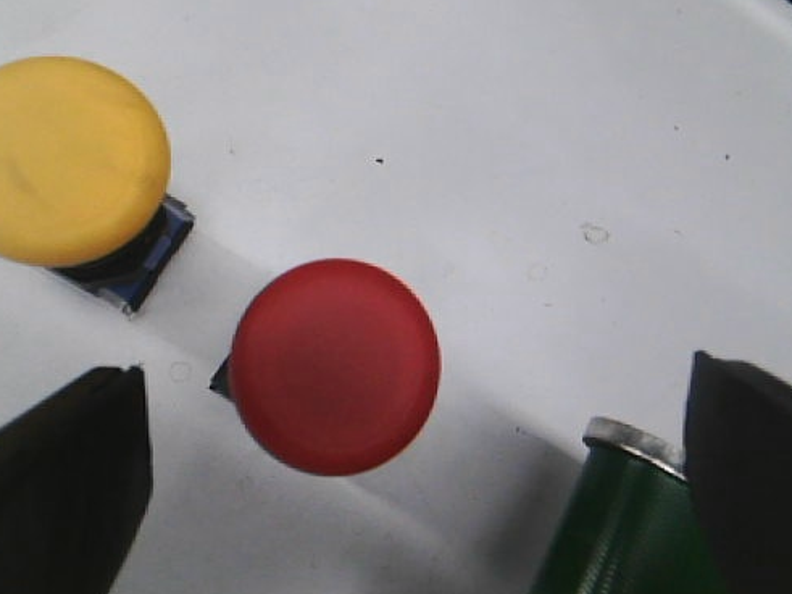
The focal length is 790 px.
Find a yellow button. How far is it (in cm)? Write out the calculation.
Location: (52, 149)
Edge pixels: (53, 57), (53, 265)
Size in pixels = 265 - 57 = 208 px
True size ≈ 3.8 cm
Distance from the camera = focal length × true size / size in pixels = 790 × 3.8 / 208 = 14.4 cm
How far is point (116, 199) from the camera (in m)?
0.141
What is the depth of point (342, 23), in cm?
24.3
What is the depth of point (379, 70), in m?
0.242
